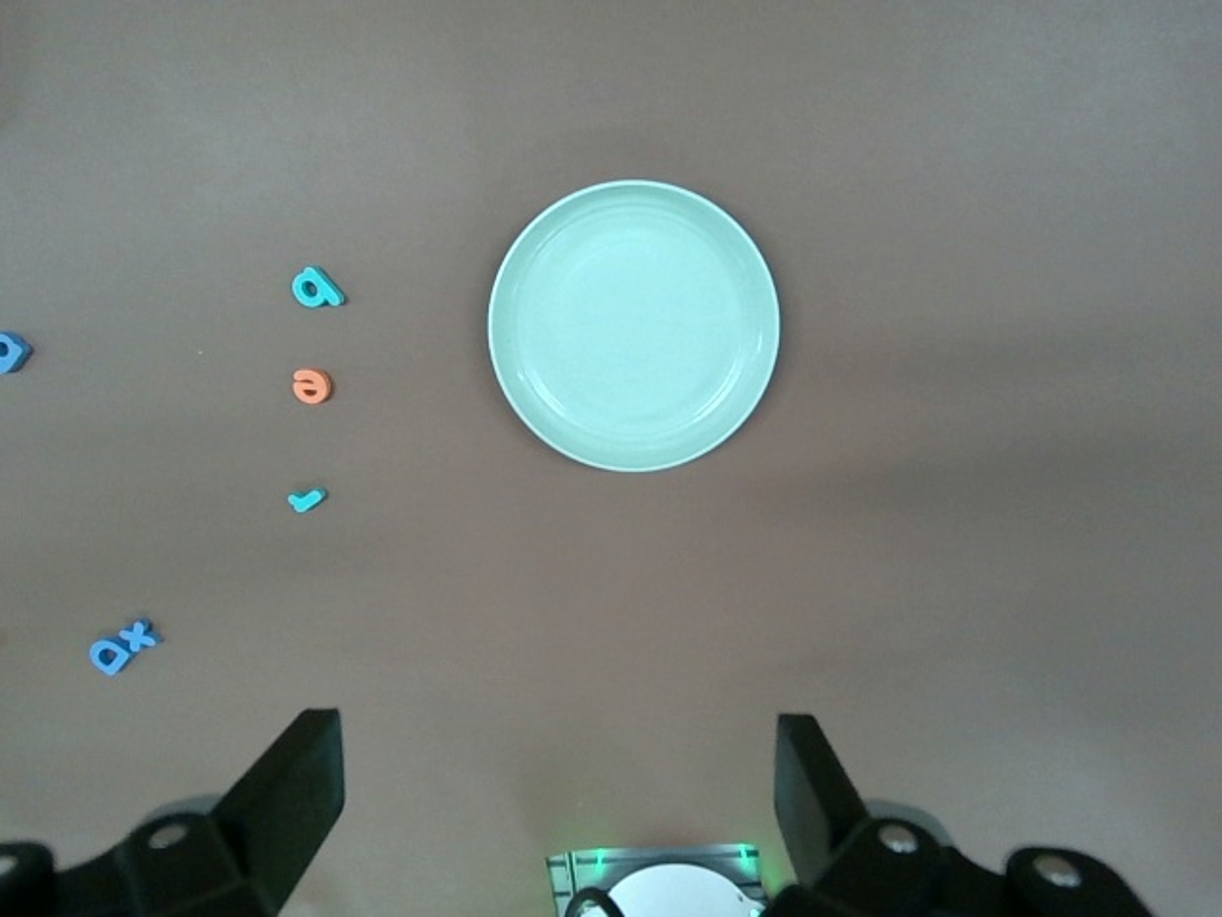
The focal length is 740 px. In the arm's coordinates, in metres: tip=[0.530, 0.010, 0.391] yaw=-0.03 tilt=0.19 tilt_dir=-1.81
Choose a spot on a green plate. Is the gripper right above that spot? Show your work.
Green plate: pixel (634, 325)
Going straight down, the gripper lands at: (616, 384)
Gap right in the image ~ 0.014 m
Gap up in the image ~ 0.041 m
Image right, in the arm's axes = (cos(yaw), sin(yaw)) = (cos(-0.03), sin(-0.03)) = (1.000, -0.030)
Image up, in the arm's axes = (-sin(yaw), cos(yaw)) = (0.030, 1.000)
Move = gap right * image right + gap up * image up = 0.014 * (1.000, -0.030) + 0.041 * (0.030, 1.000) = (0.015, 0.041) m
Target = tip + move = (0.530, 0.010) + (0.015, 0.041) = (0.545, 0.051) m
Length of the move = sqrt(0.015**2 + 0.041**2) = 0.044 m
Lined up (within 0.02 m)? 0.044 >= 0.02, so no
